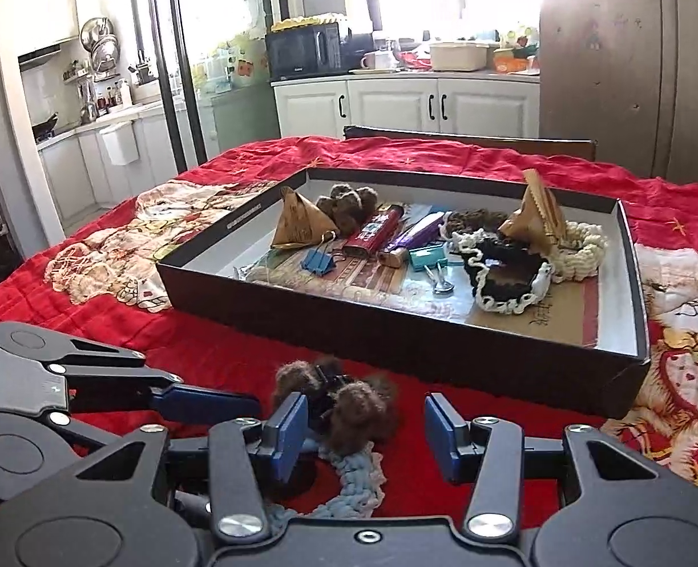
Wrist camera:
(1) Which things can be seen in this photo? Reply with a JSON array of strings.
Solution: ["gripper jaws", "red patterned table cover", "open shallow box", "brown fluffy hair ties", "light blue and white knitted ring", "black and white knitted ring", "cream knitted ring", "brown pyramid-shaped packets", "red packet", "purple packet", "blue binder clip", "microwave", "white cabinets", "hanging pans"]
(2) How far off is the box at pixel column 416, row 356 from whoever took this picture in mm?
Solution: The camera is 218 millimetres from the box at pixel column 416, row 356.
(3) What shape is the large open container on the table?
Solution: It is a shallow rectangle.
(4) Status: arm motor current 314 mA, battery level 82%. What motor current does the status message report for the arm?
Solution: 314 mA
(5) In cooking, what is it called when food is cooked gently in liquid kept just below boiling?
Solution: Simmering
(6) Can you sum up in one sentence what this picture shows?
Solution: A robotic gripper is positioned over a table with a red patterned cover, with fluffy hair ties in front of it and an open box of small items beyond, in a room with a kitchen area behind.
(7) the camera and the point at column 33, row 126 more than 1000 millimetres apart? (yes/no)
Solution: Yes.
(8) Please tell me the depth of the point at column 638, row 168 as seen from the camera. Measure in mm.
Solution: 1082 millimetres.
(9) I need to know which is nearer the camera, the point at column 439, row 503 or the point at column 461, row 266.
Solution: The point at column 439, row 503 is closer.
